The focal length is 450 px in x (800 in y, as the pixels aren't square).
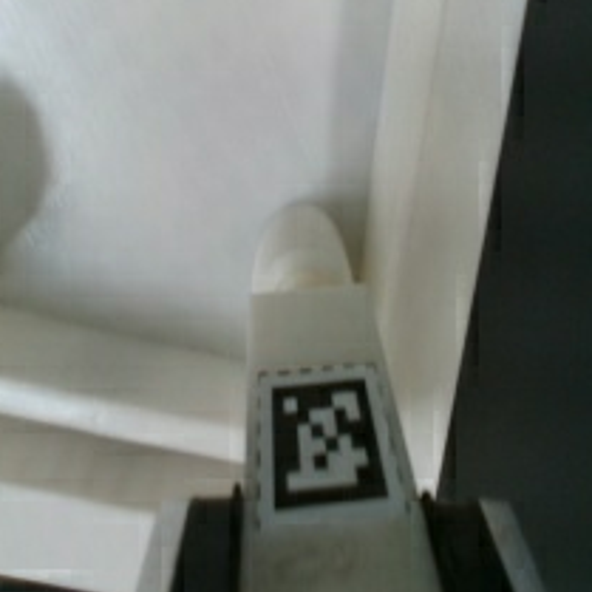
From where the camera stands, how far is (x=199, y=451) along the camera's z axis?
13.7cm

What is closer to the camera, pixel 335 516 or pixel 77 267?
pixel 335 516

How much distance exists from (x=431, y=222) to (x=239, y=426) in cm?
6.6

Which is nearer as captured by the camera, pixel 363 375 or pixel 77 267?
pixel 363 375

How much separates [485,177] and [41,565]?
0.152 m

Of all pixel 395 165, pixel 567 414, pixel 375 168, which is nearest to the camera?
pixel 395 165

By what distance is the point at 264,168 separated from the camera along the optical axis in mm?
144

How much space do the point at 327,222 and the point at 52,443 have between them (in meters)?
0.096

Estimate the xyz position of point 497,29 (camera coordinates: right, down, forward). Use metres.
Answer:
(0.050, -0.037, 0.111)

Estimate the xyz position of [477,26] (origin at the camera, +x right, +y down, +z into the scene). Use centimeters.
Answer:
(4.5, -3.8, 11.1)

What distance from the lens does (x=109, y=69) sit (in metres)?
0.136

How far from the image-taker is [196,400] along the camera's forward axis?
14.1 cm

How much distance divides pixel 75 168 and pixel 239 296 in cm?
5.6

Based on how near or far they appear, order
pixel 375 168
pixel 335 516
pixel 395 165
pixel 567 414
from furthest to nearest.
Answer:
1. pixel 567 414
2. pixel 375 168
3. pixel 395 165
4. pixel 335 516

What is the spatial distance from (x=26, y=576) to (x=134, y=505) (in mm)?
40

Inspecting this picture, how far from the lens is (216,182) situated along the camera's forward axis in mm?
144

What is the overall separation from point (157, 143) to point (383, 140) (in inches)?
2.77

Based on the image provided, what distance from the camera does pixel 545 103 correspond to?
142mm

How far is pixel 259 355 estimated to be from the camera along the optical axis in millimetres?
88

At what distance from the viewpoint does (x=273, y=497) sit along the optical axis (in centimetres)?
7.3

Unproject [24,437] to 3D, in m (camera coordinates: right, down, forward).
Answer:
(-0.085, 0.025, 0.142)

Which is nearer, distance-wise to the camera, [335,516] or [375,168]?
[335,516]

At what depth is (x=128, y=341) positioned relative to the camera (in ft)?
0.507
